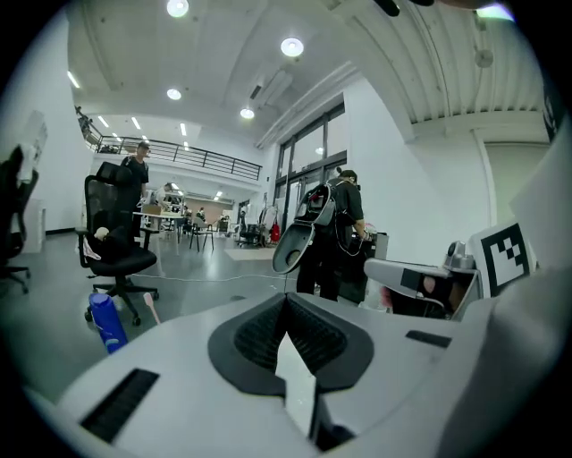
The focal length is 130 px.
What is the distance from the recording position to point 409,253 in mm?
1582

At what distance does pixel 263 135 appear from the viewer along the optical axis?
5747 millimetres

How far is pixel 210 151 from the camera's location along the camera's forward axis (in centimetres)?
505.8

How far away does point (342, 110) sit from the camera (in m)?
3.060

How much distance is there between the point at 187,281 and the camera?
142.1cm

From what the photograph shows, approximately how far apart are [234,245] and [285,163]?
149.55 inches

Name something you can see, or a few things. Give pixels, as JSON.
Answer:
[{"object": "toothbrush", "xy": [150, 304]}]

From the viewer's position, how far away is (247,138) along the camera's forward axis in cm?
582.3

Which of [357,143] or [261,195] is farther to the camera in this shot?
[261,195]

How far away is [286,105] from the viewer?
13.786ft

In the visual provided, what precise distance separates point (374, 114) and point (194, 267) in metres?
4.414

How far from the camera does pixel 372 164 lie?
7.002 ft

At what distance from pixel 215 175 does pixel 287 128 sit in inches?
137.58

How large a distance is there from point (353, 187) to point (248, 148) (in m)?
6.402

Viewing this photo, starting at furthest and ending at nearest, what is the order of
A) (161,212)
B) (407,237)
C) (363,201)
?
(363,201)
(407,237)
(161,212)

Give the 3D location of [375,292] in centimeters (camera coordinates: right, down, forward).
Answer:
(96.7, 71.1, 119.1)

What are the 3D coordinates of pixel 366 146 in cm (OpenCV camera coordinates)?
(162.6, -157.6, 220.9)
